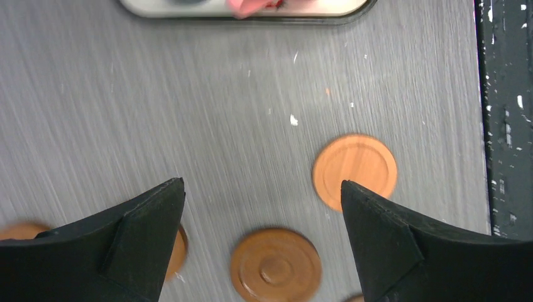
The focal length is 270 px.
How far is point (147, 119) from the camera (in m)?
0.30
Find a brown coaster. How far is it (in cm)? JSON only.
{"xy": [276, 265], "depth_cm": 32.0}
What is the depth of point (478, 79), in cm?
27.2
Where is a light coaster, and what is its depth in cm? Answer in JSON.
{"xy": [355, 170], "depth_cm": 29.3}
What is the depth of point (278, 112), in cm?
29.2
